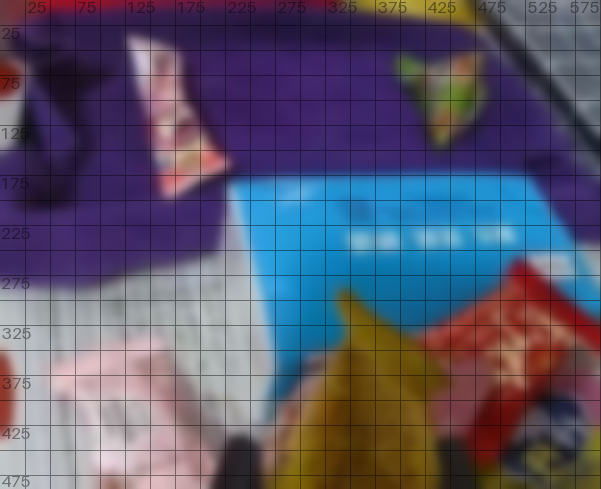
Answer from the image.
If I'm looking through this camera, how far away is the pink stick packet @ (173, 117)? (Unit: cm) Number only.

30.4

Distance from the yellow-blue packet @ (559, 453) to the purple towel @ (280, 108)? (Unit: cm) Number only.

27.3

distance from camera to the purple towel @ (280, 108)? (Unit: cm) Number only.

36.6

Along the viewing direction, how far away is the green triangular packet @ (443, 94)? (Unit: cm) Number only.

35.3

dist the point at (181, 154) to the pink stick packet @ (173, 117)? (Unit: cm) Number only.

2.3

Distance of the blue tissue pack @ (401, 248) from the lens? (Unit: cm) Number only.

22.0

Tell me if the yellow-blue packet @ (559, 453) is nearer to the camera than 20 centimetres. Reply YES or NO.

YES.

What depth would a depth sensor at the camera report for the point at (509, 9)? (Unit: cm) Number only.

41.7

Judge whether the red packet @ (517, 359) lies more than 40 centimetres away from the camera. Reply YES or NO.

NO.

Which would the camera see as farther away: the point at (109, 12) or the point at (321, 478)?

point at (109, 12)

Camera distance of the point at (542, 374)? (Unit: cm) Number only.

16.7

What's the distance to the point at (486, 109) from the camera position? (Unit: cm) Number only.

39.7

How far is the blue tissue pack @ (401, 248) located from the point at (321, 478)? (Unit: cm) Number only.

13.7

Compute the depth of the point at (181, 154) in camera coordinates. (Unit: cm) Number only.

30.0

